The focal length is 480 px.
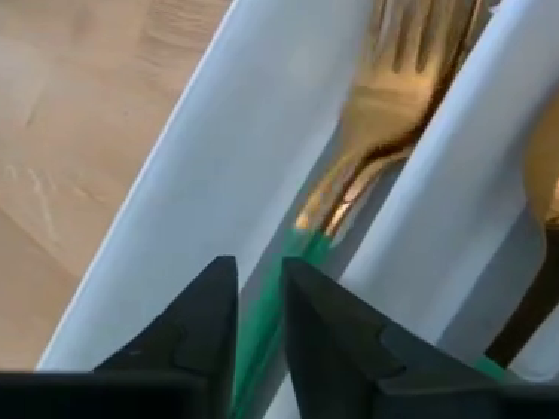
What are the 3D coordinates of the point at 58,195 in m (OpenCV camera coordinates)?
(-0.112, -0.007, 0.232)

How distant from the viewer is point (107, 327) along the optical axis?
0.135 metres

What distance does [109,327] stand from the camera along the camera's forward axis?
0.135m

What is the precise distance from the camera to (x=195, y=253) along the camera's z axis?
0.139 meters

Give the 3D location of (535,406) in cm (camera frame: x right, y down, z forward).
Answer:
(1.9, 1.4, 3.9)

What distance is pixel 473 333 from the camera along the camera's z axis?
123 mm

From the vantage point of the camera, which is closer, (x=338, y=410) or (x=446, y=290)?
(x=338, y=410)

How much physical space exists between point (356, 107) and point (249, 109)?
37 mm

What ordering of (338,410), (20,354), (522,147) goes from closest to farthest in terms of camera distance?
1. (338,410)
2. (522,147)
3. (20,354)

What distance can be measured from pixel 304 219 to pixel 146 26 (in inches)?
5.47

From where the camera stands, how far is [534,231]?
12.2 centimetres

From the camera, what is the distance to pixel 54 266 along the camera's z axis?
220 mm

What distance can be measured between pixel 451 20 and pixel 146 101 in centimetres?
13.0

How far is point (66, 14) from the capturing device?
271 millimetres

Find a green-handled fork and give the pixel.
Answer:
(421,54)

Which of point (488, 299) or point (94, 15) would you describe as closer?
point (488, 299)

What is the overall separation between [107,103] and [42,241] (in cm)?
7.7

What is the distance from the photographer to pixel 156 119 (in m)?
0.206
